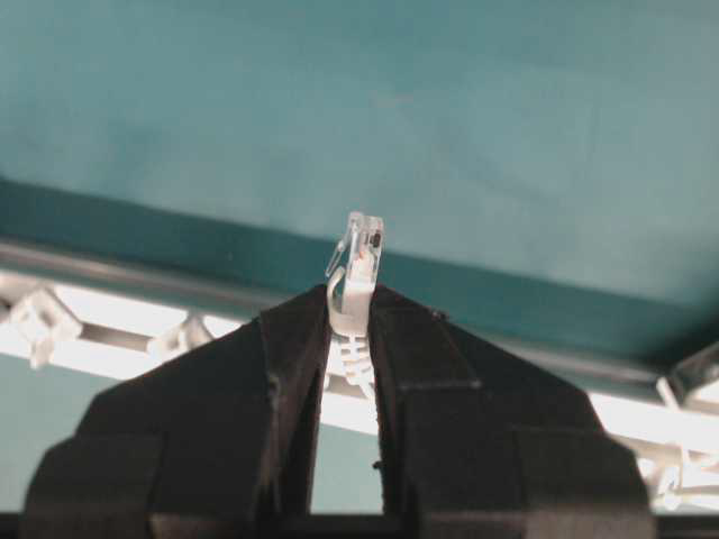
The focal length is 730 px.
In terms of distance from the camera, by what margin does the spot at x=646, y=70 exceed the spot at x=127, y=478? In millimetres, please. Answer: 137
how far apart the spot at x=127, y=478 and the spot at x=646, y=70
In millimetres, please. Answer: 189
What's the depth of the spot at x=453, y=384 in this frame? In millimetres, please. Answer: 90
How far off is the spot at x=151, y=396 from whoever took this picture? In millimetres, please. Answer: 85
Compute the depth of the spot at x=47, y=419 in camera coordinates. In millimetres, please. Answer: 288
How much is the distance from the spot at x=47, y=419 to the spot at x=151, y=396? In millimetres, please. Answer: 229
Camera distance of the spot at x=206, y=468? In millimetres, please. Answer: 72
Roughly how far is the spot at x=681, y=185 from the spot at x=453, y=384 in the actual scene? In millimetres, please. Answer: 155
